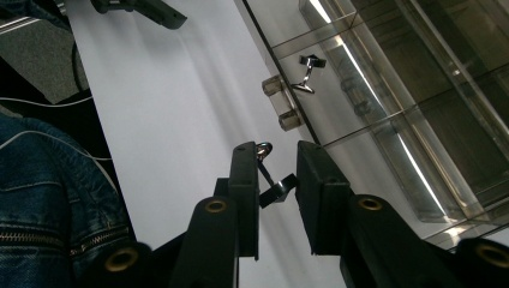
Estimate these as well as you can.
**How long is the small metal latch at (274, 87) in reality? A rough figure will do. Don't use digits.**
Thirty-five millimetres.

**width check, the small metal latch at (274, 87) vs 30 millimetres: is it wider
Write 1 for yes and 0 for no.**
0

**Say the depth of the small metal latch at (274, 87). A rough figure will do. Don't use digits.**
One hundred sixty-one millimetres.

